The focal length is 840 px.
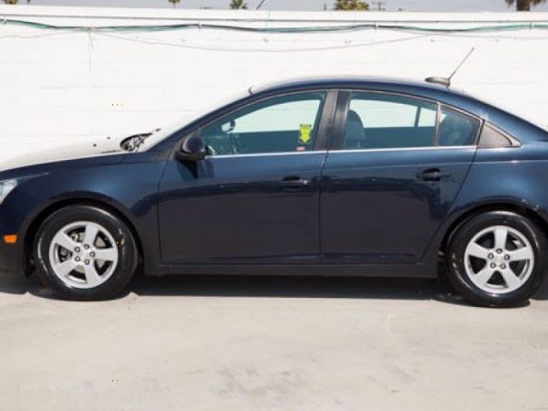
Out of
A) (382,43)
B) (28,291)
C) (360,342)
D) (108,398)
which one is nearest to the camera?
(108,398)

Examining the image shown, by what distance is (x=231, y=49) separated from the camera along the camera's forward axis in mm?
9059

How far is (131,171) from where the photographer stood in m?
5.80

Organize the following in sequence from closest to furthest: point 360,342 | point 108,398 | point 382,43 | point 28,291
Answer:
1. point 108,398
2. point 360,342
3. point 28,291
4. point 382,43

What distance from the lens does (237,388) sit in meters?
4.40

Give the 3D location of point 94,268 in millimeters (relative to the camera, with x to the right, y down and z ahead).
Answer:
(-1247, 440, 5876)

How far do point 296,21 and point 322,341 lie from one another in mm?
4923

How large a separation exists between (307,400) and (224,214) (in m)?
1.82

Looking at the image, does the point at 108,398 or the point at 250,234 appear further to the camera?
the point at 250,234

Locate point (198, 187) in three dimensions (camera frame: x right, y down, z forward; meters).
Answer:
(-0.52, -0.13, 5.75)

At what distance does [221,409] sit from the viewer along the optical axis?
4145mm

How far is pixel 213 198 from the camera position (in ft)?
18.8

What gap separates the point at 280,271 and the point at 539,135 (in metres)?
2.01

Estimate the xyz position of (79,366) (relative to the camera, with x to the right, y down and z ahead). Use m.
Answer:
(-1.08, 0.89, 4.72)

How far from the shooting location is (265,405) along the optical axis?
4.19 m

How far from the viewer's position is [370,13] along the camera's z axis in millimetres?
9272

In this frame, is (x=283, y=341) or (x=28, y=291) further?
(x=28, y=291)

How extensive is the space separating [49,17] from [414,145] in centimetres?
466

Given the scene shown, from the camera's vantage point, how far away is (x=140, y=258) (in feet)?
19.5

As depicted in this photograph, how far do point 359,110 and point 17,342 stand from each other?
2686 millimetres

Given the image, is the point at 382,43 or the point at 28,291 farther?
the point at 382,43

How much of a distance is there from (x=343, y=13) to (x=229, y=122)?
3.79 m

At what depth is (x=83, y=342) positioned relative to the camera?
511 cm
